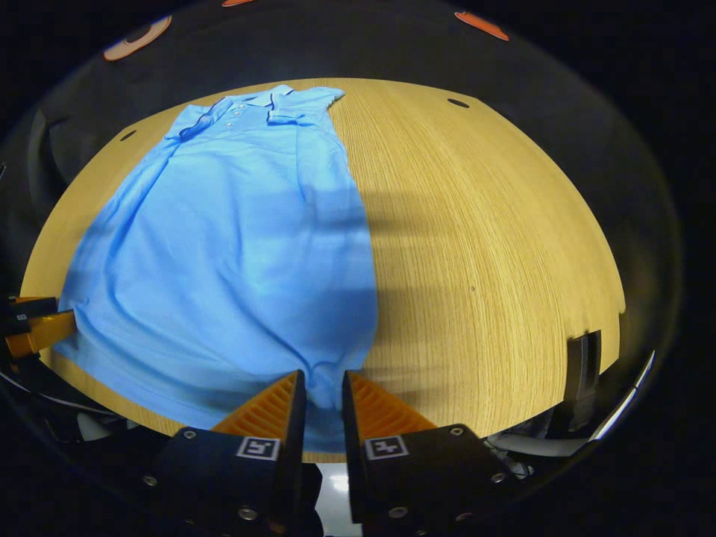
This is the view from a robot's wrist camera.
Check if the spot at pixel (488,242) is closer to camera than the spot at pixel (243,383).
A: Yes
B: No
B: No
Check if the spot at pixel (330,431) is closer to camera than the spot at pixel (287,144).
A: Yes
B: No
A: Yes
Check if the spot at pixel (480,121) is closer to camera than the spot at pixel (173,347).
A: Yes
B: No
B: No
